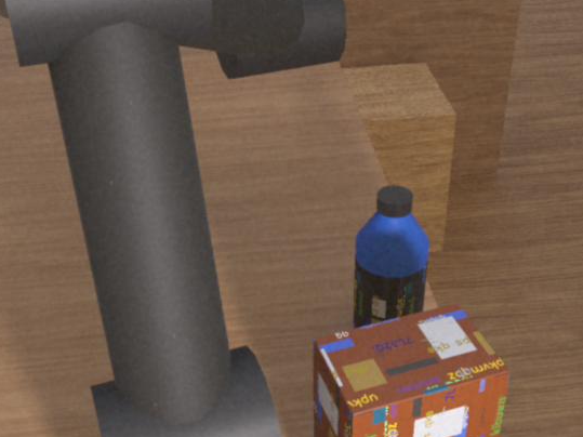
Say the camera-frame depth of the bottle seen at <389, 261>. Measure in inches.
27.4 inches
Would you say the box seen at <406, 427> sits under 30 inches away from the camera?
Yes
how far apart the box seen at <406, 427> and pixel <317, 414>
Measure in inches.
3.0 inches
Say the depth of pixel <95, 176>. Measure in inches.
18.6 inches
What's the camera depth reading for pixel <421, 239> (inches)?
27.8 inches
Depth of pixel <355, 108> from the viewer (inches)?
45.4 inches
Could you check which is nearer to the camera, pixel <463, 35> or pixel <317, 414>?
Pixel <317, 414>
